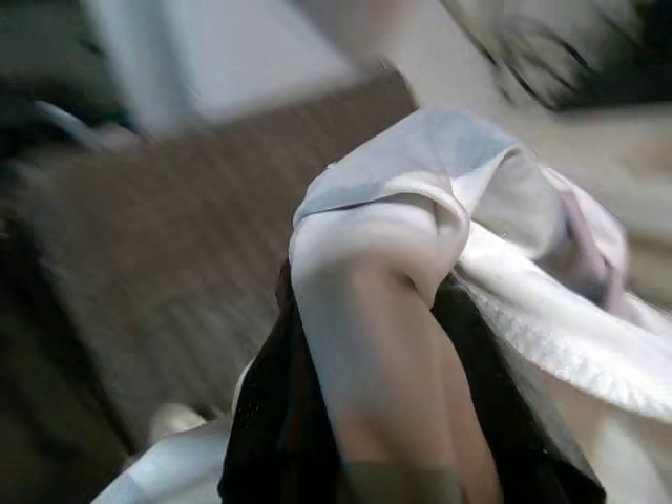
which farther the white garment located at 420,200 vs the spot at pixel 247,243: The spot at pixel 247,243.
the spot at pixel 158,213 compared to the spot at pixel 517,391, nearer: The spot at pixel 517,391.
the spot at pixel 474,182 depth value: 8.5 cm.
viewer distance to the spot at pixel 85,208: 27.8 cm.
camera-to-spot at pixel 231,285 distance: 33.4 cm.
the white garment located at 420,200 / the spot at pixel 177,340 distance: 28.2 cm.
